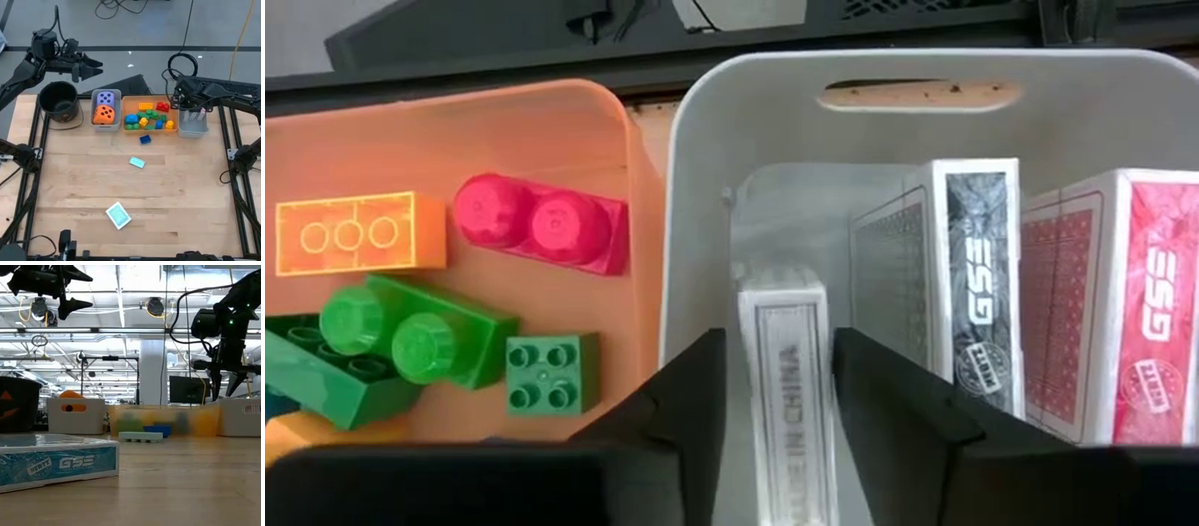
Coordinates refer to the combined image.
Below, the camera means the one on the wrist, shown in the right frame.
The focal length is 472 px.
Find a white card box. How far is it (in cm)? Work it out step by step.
Location: (779, 367)
Edge pixels: (752, 399), (830, 394)
Size in the image = √((830 − 752)² + (399 − 394)²) = 78 px
Real size ≈ 1.7 cm
Depth = focal length × real size ÷ size in the image = 472 × 1.7 ÷ 78 = 10.3 cm
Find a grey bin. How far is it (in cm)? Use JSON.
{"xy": [705, 176], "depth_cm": 15.2}
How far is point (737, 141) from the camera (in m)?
0.161
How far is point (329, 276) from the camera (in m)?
0.221
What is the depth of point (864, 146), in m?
0.176
